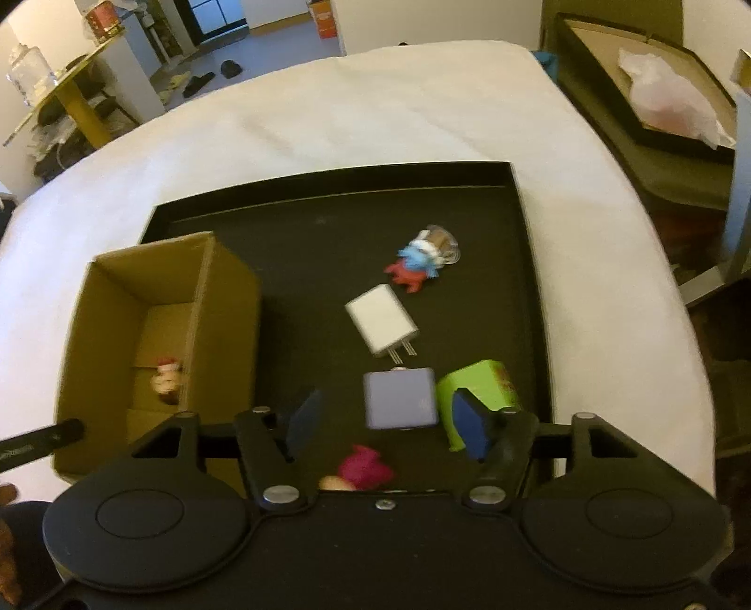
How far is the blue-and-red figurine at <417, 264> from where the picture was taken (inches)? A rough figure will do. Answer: roughly 11 inches
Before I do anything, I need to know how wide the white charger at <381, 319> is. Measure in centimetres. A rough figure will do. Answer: roughly 4 centimetres
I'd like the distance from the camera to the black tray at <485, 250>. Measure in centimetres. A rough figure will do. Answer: roughly 30 centimetres
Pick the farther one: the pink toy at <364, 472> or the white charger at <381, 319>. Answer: the white charger
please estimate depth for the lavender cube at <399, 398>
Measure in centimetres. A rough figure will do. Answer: roughly 22 centimetres
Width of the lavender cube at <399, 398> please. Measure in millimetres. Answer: roughly 47 millimetres
